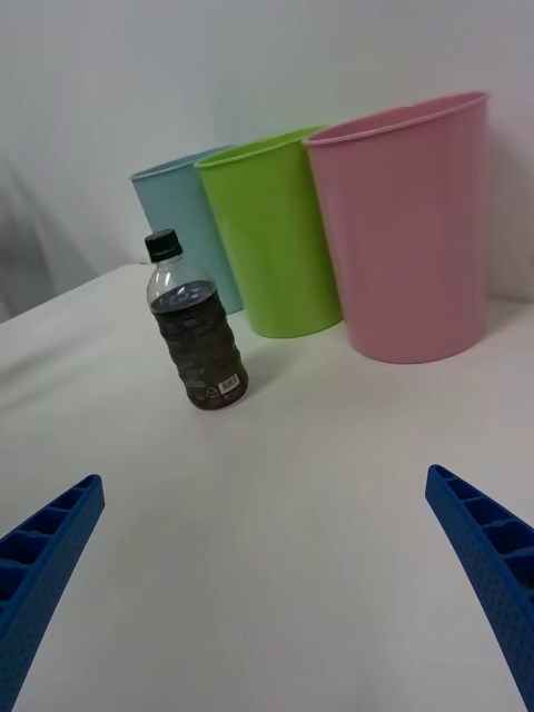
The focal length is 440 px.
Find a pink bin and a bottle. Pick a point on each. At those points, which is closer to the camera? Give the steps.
Pink bin: at (403, 214), depth ≈ 36.4 cm
Bottle: at (188, 309), depth ≈ 40.3 cm
Comparison: 36.4 < 40.3
Closer to the camera: pink bin
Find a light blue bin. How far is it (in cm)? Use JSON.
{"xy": [178, 196], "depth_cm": 57.4}
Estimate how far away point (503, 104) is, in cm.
41.1
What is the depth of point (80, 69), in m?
0.84
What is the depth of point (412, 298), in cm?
40.3
